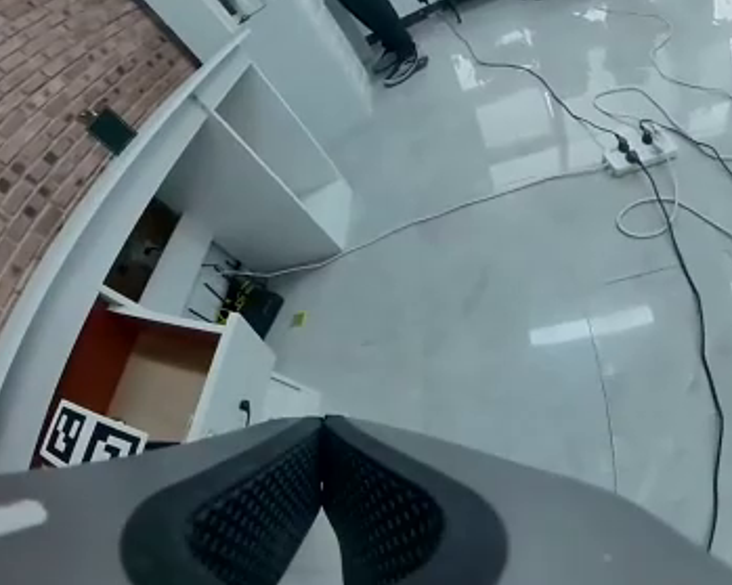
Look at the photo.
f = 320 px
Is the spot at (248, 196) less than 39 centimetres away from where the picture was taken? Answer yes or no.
no
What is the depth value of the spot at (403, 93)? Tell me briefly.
Maybe 150.9 centimetres.
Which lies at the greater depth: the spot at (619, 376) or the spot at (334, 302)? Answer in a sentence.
The more distant is the spot at (334, 302).
